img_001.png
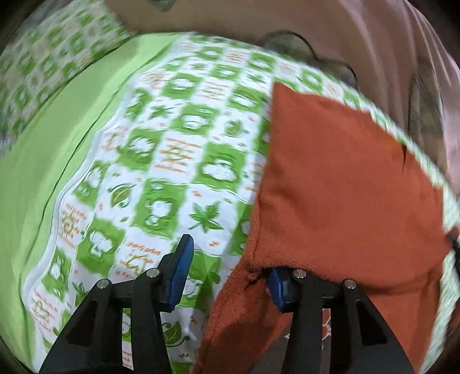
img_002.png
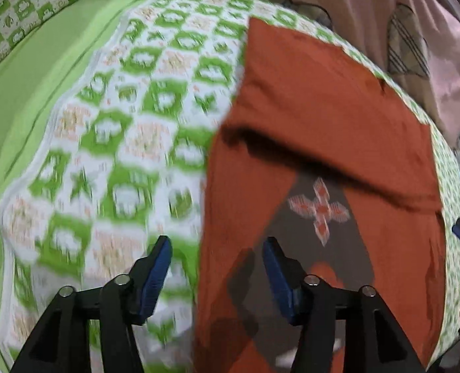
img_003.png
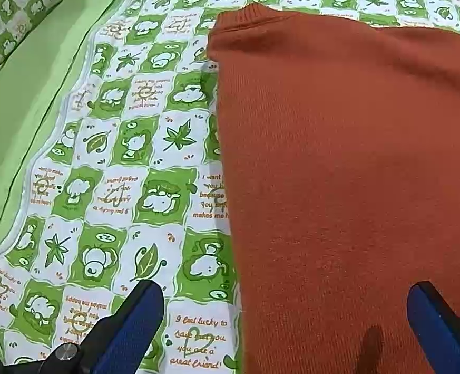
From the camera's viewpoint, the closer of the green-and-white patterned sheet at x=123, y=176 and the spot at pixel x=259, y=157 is the spot at pixel x=259, y=157.
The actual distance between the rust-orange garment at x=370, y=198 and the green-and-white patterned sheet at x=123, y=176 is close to 176mm.
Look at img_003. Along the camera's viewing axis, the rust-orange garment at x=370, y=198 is 173mm out.
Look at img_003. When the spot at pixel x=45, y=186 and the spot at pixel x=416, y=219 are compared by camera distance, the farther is the spot at pixel x=45, y=186.
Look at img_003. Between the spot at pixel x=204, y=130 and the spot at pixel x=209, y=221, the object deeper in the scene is the spot at pixel x=204, y=130.
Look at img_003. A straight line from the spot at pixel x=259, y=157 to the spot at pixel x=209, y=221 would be 52mm long.
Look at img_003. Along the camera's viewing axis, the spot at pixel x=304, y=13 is 252mm out.
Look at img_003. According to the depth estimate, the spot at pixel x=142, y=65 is 295mm from the camera.
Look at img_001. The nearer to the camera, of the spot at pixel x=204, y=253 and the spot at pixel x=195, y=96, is the spot at pixel x=204, y=253.
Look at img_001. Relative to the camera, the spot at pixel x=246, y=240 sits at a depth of 118mm.
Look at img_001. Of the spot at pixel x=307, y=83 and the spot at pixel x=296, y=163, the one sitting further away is the spot at pixel x=307, y=83.
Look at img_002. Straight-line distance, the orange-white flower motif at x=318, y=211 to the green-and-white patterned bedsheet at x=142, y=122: 165mm.
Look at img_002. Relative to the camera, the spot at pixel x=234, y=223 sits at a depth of 139mm.
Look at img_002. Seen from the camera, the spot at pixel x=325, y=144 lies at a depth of 181mm.
